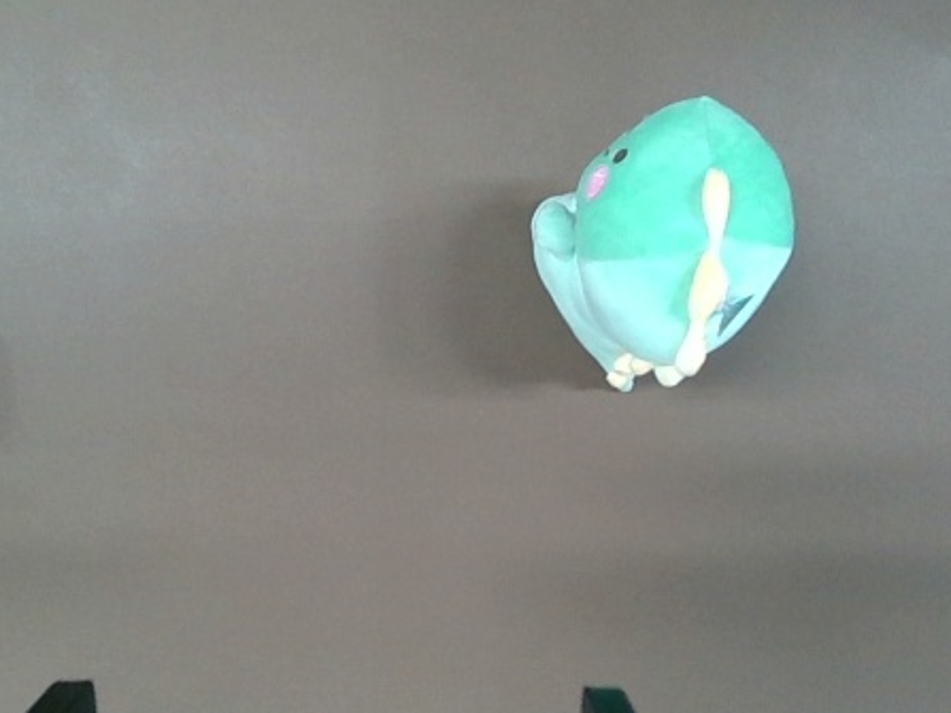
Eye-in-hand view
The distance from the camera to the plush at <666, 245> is 38.0 centimeters.
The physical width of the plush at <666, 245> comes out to 10.8 centimeters.
